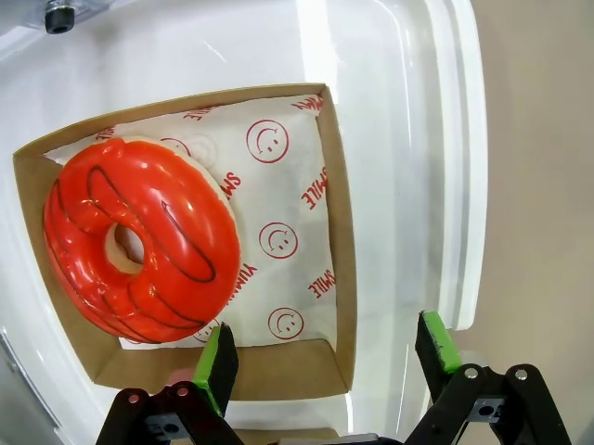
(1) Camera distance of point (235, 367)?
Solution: 135 mm
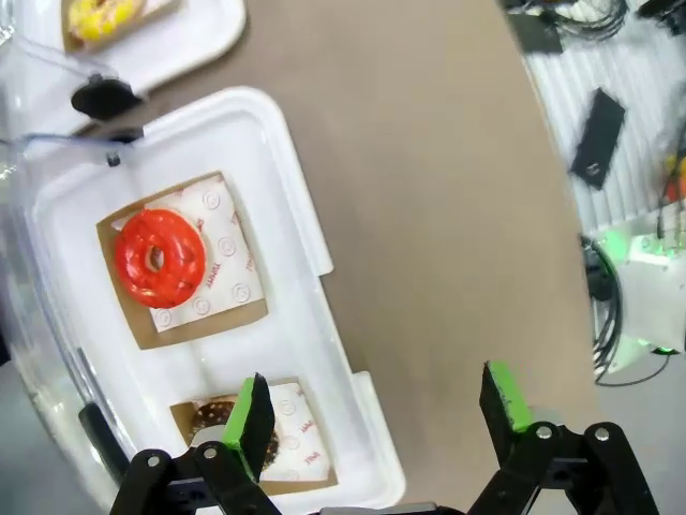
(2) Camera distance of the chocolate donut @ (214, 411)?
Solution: 345 mm
